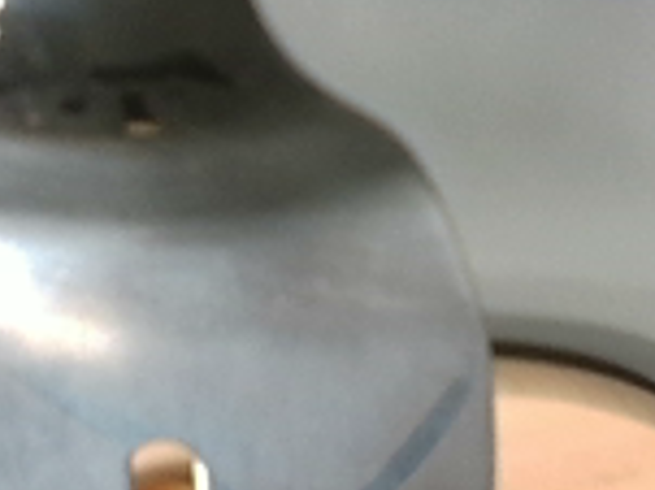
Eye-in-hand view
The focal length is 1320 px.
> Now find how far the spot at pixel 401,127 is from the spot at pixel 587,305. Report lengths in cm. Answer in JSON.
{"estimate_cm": 5.0}
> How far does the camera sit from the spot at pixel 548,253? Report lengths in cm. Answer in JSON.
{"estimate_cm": 22.0}
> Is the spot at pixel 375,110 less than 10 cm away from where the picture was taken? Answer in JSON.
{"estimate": false}
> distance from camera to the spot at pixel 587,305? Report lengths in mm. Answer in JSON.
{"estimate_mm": 227}
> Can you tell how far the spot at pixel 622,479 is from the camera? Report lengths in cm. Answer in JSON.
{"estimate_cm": 23.0}
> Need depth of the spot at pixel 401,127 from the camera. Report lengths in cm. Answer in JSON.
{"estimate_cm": 20.2}
